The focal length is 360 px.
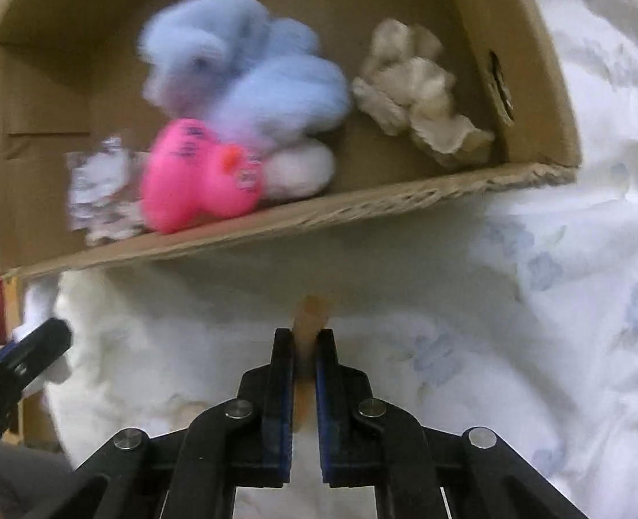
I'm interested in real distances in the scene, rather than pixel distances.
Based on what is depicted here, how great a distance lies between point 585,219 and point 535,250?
29 millimetres

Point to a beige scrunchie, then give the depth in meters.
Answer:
(422, 99), 0.113 meters

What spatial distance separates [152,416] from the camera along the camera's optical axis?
207 mm

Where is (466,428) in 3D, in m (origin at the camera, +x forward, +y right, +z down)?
(0.130, 0.064, 0.072)

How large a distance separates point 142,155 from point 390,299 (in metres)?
0.184

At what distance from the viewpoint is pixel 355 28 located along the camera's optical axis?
14.4 cm

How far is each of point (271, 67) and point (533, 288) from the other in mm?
127

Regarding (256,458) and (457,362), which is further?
(457,362)

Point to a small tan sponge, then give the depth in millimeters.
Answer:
(309, 313), 124 millimeters

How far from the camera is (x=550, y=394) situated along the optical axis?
114 millimetres

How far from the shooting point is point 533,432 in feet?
0.382

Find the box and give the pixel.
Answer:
[365, 203]

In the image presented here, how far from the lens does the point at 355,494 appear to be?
0.145 metres

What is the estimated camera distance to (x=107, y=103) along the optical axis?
22.3 centimetres

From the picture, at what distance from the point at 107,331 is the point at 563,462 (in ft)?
0.969

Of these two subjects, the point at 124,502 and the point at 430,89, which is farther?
the point at 430,89

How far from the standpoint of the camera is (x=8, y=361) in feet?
0.363

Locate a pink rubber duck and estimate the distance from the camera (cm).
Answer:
(191, 180), 11.4 cm

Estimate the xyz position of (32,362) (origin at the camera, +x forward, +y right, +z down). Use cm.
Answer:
(12.3, -13.6, 5.0)

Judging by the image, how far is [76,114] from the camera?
221 millimetres

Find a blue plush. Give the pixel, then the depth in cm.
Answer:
(248,76), 12.3 cm

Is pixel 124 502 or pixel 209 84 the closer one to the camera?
pixel 124 502
